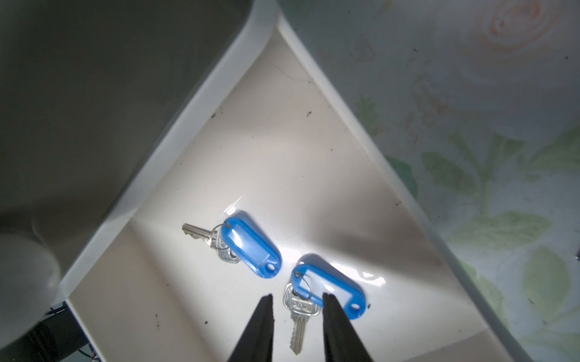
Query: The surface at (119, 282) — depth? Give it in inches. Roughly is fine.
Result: Roughly 6in from the viewpoint.
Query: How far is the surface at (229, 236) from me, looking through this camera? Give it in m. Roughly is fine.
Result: 0.14m or so.
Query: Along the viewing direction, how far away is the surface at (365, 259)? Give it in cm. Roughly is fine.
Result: Approximately 12cm.
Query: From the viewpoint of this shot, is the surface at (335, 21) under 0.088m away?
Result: No.
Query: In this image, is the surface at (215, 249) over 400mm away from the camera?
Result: No.
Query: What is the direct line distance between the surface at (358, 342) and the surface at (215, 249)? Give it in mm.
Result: The distance is about 117mm.
